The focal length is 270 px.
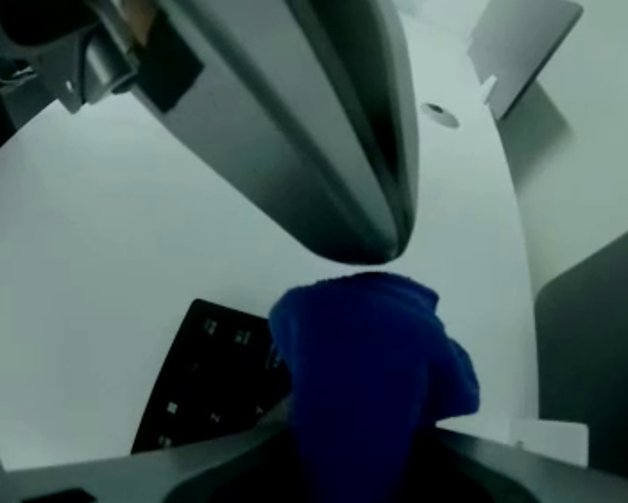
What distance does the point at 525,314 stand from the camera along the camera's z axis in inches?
7.73

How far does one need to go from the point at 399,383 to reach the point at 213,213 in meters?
0.187

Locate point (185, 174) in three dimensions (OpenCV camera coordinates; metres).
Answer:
(-0.114, -0.069, 0.234)

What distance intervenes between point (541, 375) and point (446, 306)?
9.3 cm

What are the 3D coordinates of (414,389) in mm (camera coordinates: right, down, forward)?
(33, 46, 78)

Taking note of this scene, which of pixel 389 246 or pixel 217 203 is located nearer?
pixel 389 246

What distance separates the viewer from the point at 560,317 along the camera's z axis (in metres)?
0.146

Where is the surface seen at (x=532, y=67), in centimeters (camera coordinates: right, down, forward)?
(32.5, -30.7, 30.6)

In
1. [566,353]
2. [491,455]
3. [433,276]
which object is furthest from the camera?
[433,276]

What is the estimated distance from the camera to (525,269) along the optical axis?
0.745 ft

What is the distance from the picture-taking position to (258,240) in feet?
0.670

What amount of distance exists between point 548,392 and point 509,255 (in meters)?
0.147

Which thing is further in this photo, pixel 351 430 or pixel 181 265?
pixel 181 265

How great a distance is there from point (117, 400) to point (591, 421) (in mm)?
283

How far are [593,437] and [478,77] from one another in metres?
0.784

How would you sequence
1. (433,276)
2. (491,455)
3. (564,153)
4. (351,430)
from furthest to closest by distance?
1. (564,153)
2. (433,276)
3. (351,430)
4. (491,455)

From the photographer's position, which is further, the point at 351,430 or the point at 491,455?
the point at 351,430

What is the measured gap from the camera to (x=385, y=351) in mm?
79

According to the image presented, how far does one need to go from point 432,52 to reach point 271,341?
2.729 feet

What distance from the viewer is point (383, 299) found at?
87 millimetres

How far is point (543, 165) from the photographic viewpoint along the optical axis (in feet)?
1.464

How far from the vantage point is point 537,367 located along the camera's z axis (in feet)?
0.547

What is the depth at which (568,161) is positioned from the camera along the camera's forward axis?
0.377 meters
